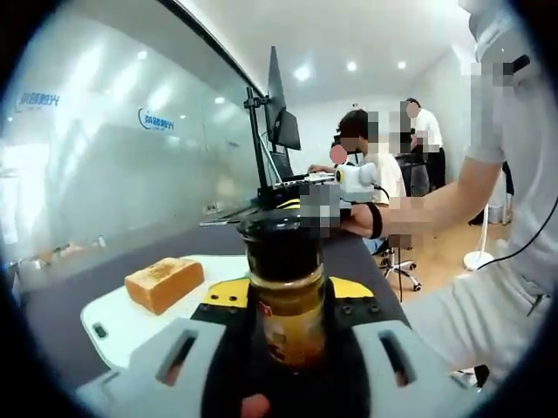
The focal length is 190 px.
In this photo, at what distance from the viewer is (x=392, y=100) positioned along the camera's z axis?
2630 millimetres

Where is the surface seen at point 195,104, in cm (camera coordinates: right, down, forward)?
(-57.5, -62.4, 97.5)

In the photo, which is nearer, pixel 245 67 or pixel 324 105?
pixel 245 67

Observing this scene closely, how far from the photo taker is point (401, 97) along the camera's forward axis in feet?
8.466

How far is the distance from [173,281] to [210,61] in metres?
1.658

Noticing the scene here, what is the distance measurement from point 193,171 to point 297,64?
199.1 centimetres

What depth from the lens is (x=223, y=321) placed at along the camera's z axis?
0.205ft

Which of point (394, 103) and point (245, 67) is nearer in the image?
point (245, 67)

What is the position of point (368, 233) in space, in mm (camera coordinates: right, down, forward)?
(171, 67, 342)

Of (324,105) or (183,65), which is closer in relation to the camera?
(183,65)

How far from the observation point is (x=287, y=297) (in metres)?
0.074

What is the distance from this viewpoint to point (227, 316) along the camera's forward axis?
67mm

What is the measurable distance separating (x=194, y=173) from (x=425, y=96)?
12.179 feet

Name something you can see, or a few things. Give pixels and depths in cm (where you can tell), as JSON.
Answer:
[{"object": "toast block", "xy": [164, 284], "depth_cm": 16.7}, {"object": "black cap", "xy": [282, 246], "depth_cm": 7.3}, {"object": "white board", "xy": [113, 318]}, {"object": "pepper bottle", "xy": [283, 296], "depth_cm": 7.4}]

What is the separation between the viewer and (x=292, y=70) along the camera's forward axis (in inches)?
80.68

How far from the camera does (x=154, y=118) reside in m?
0.645

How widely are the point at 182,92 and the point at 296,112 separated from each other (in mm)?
2811

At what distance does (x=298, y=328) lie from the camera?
7.6 centimetres
